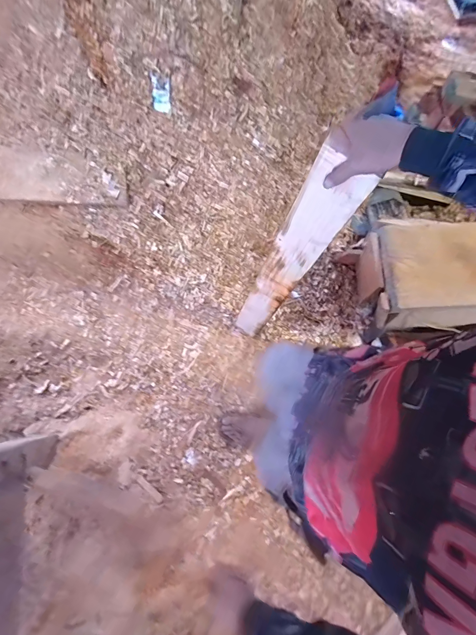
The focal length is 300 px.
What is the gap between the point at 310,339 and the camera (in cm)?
130.1

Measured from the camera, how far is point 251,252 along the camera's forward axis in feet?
4.332

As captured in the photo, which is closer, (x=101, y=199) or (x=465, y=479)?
(x=465, y=479)

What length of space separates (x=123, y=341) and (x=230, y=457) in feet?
2.141

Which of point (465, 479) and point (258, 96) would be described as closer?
point (465, 479)

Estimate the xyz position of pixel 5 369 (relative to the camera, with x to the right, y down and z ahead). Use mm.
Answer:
(-959, 215, 1218)

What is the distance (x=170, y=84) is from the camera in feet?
3.412

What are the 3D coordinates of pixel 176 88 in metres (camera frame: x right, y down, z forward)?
(-0.218, -0.817, 1.051)

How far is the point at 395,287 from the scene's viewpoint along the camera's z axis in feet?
2.972

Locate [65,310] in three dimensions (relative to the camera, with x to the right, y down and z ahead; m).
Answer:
(-0.741, -0.028, 1.265)

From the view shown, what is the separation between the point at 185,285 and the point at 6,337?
0.785 meters

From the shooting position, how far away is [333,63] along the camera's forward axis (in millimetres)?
1438

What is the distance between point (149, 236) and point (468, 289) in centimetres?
116.3

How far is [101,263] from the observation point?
48.69 inches

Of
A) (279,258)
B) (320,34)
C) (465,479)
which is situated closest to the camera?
(465,479)

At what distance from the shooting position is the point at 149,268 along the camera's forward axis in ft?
4.069

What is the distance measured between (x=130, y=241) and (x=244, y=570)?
1.353m

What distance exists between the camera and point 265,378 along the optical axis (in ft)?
4.213

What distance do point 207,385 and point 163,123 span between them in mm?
1026

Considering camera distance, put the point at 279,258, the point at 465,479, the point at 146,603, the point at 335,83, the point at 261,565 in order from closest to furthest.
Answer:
the point at 465,479, the point at 279,258, the point at 146,603, the point at 261,565, the point at 335,83

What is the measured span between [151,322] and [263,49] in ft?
3.881

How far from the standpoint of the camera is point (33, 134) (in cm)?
107.4

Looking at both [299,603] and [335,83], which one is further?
[335,83]
